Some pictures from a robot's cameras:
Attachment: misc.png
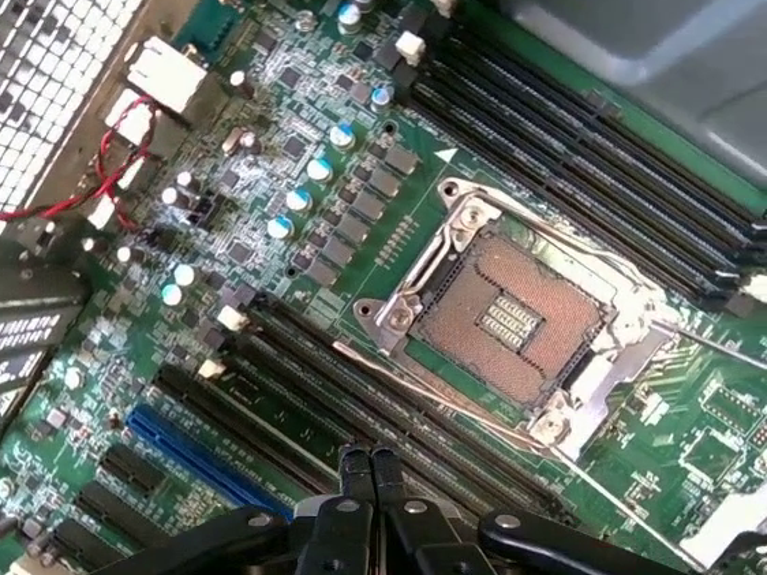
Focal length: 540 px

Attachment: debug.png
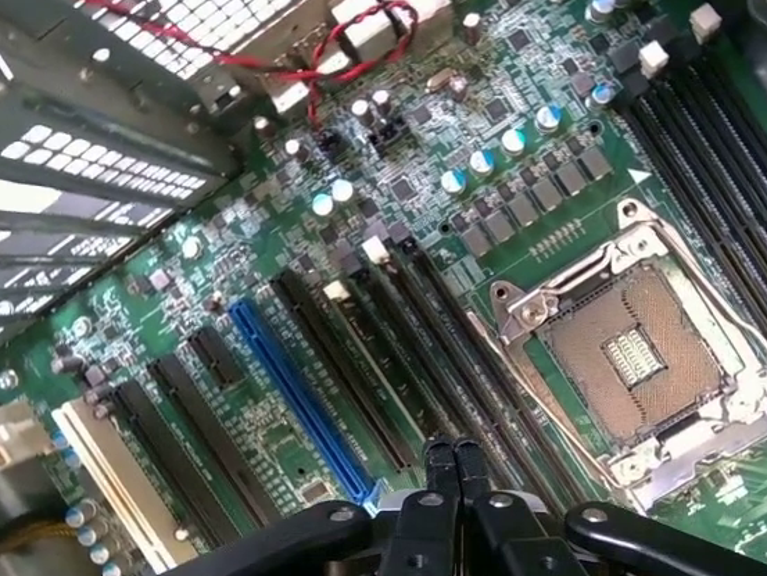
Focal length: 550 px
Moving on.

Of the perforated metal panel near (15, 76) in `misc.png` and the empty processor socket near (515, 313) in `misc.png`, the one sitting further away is the empty processor socket.
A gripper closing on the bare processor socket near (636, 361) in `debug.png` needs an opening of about 8 centimetres.
